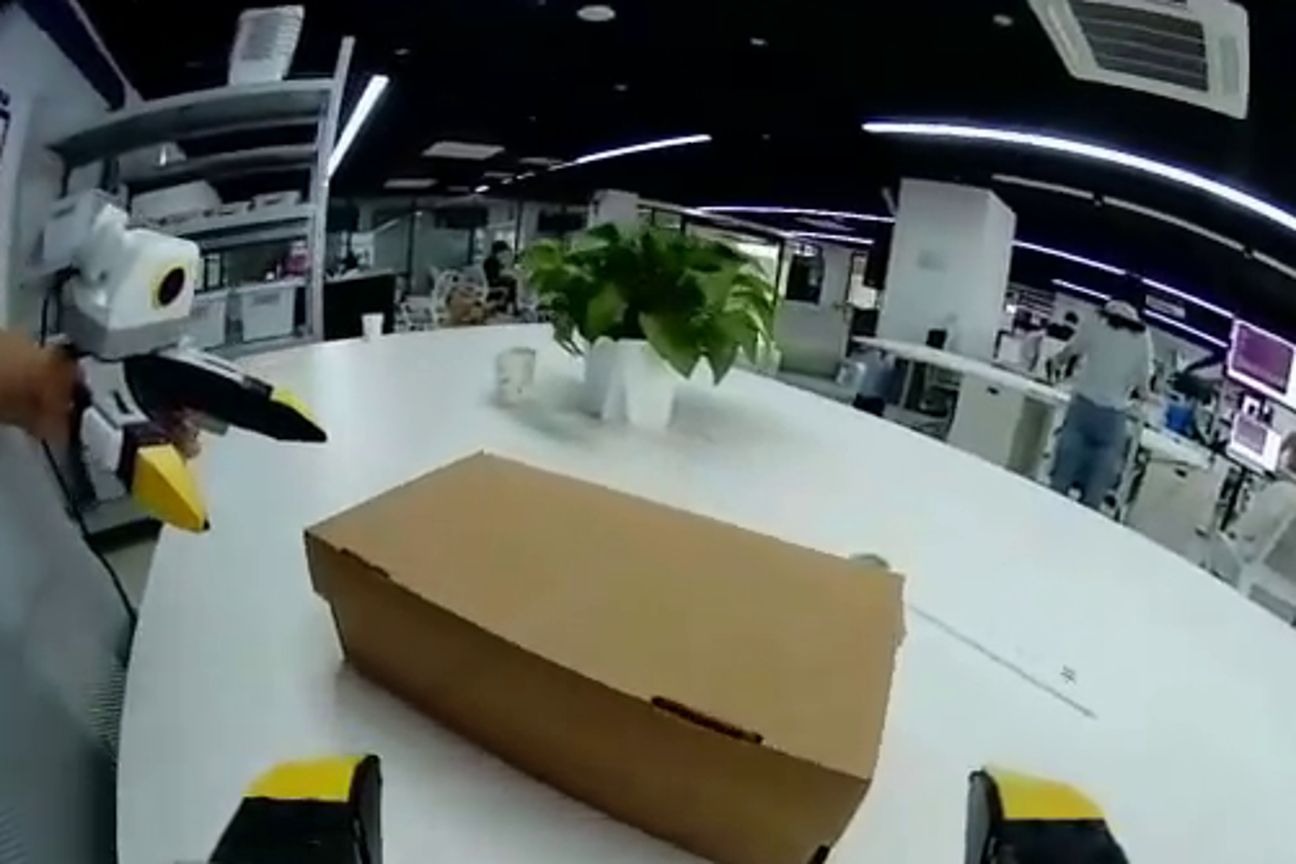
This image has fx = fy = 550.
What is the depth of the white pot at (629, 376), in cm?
82.5
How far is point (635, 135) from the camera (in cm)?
467.1
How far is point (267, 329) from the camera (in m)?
1.684
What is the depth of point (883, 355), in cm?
377.9
